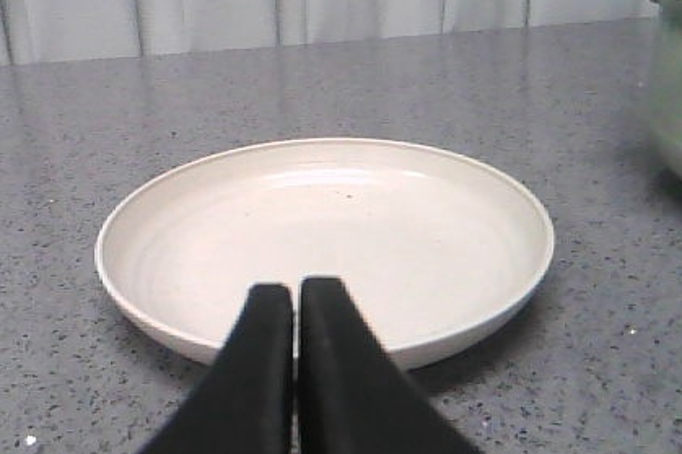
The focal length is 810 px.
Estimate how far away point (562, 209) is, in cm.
41.9
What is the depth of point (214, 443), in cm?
7.7
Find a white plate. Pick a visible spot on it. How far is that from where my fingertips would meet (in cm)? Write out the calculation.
Where the fingertips would meet: at (293, 337), depth: about 12.0 cm
White plate: at (438, 243), depth: about 37.8 cm
Ahead = object depth - fingertip depth = 37.8 - 12.0 = 25.8 cm
Right of the fingertips: about 6.8 cm
Down from the fingertips: about 2.1 cm
Distance = sqrt(ahead^2 + right^2 + down^2) = sqrt(25.8^2 + 6.8^2 + 2.1^2) = 26.8 cm
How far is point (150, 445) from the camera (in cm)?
7.7
